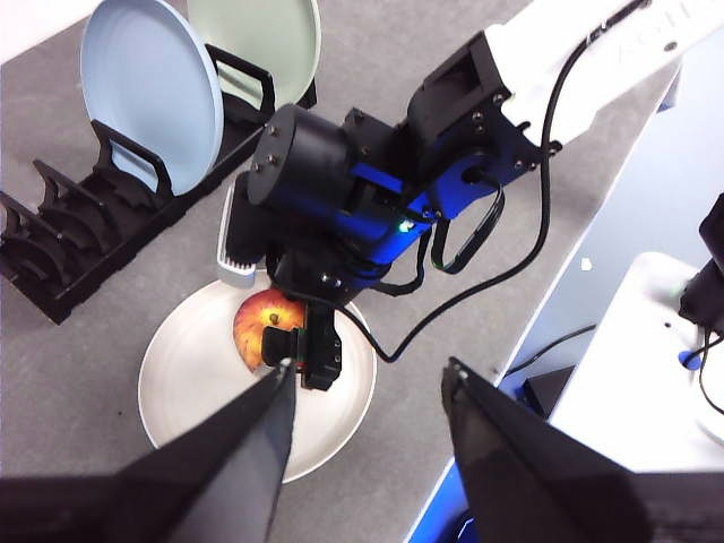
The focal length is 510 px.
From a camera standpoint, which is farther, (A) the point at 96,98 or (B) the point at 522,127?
(A) the point at 96,98

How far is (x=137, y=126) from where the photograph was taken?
0.567 m

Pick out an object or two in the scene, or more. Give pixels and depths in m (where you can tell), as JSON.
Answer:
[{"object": "black rack", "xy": [68, 260], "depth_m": 0.499}, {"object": "blue plate", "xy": [148, 85], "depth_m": 0.546}, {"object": "apple", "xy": [263, 322]}]

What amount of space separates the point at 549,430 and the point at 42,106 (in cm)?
78.6

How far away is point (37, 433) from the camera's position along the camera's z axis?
17.31 inches

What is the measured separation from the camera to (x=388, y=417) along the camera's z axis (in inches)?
17.72

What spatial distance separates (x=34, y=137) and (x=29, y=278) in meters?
0.261

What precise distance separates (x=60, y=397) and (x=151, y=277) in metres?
0.137

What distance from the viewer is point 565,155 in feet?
2.066

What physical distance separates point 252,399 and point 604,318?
1.570 ft

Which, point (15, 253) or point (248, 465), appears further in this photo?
point (15, 253)

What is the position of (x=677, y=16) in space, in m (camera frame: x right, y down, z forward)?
(0.137, -0.115, 0.230)

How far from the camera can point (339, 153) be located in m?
0.274

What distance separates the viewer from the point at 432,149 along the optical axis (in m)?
0.264

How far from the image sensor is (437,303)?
0.514 m

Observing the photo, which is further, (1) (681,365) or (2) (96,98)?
(2) (96,98)

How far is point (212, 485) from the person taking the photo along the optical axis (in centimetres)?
7.8

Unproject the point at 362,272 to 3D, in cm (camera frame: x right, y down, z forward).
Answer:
(-0.5, 0.0, 33.4)
